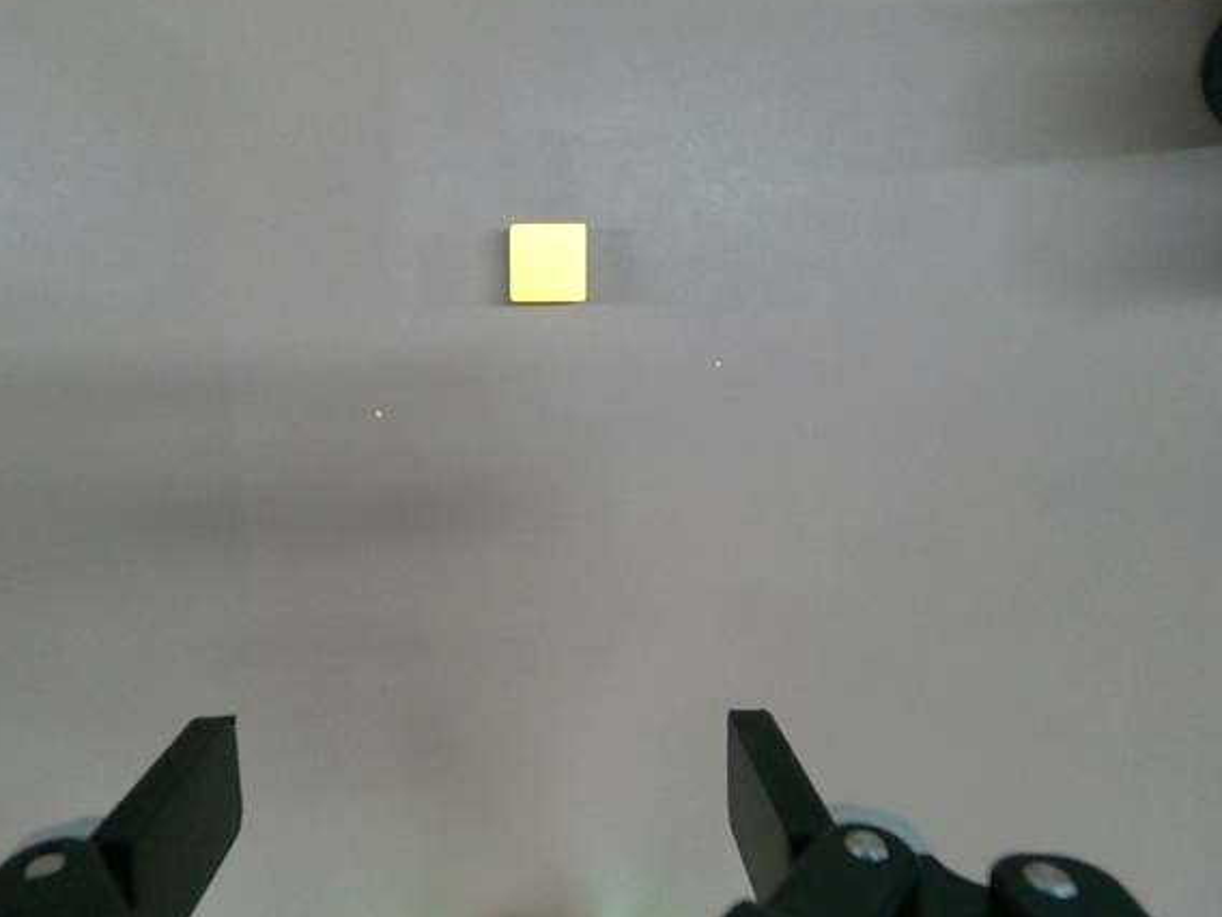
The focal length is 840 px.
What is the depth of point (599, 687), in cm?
64.3
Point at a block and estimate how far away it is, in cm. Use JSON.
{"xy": [545, 265], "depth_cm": 54.7}
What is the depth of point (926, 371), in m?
0.590
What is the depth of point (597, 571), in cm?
62.4
